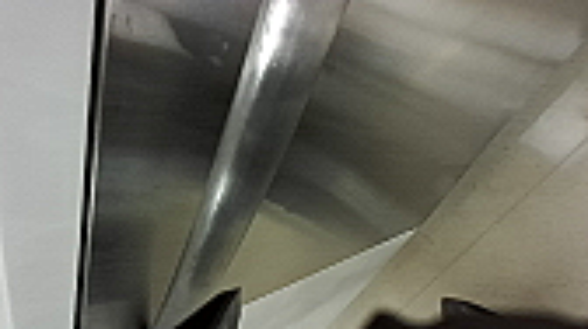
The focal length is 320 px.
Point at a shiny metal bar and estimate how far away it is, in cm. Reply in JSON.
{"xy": [295, 22], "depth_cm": 13.7}
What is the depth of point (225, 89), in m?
0.180
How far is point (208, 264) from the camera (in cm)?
18.0
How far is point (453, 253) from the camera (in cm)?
82.1
